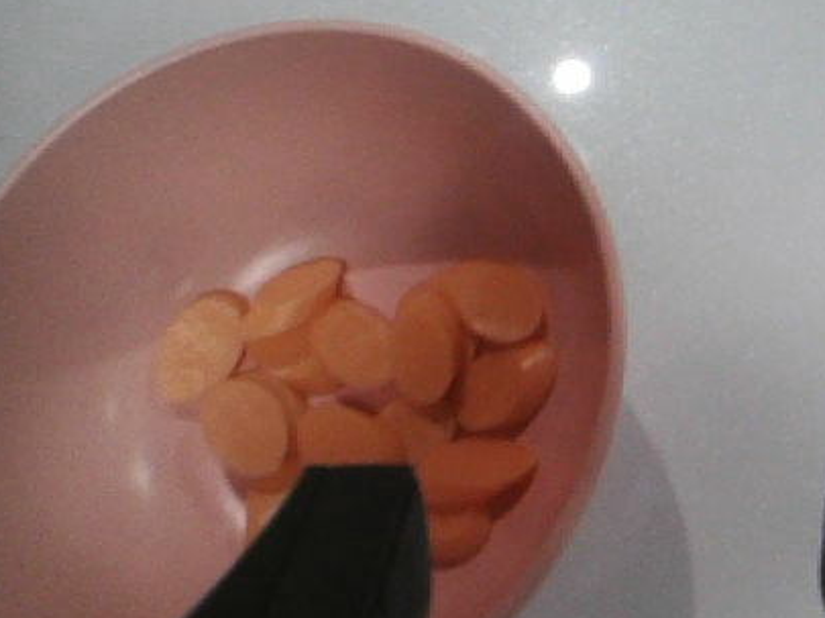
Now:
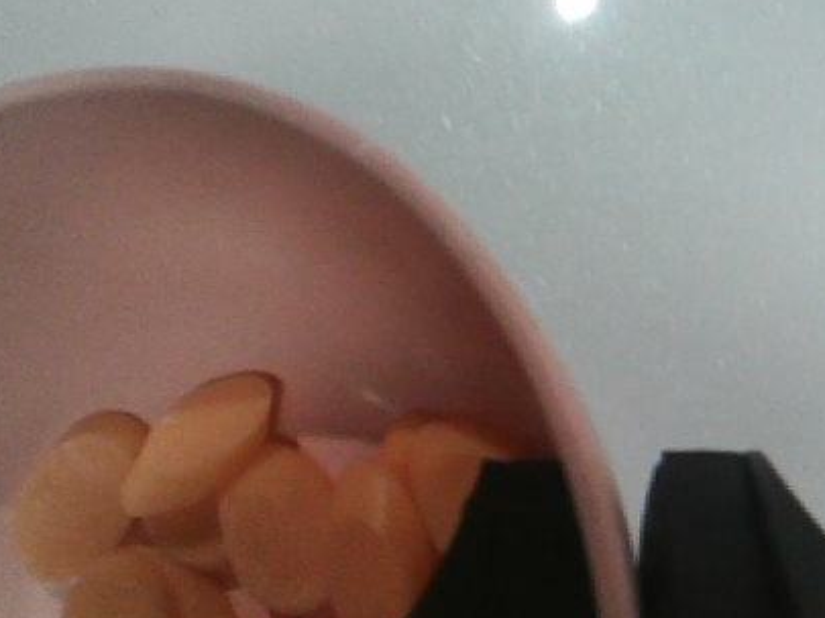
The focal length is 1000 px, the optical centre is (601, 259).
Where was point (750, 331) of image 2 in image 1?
[687, 94]
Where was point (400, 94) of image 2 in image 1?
out of view
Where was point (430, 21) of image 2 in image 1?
out of view
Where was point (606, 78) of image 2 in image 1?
out of view
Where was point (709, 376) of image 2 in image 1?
[654, 126]
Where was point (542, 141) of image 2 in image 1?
out of view
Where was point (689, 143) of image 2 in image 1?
out of view
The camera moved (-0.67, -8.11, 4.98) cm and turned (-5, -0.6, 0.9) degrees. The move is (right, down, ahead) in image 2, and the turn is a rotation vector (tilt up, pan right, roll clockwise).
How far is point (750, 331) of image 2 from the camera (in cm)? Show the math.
Match in image 1: (687, 94)
Lens distortion: small
Without the rotation = (687, 94) rotated by (5, 0.6, -0.9) degrees = (696, 1)
Disparity in y = 1 − 331 = -330 px
Pixels from centre = 1 − 259 = -258 px
Depth = (focal length × move down − pixels from centre × move ahead) ÷ disparity = (1000 × (-8.11) − (-258) × 4.98) ÷ (-330) = (-8110 − (-1284.84)) ÷ (-330) = -6825.16 ÷ (-330) = 20.7 cm
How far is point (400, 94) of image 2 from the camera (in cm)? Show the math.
Match in image 1: out of view, so can't triangulate
Depth ≈ 23.0 cm
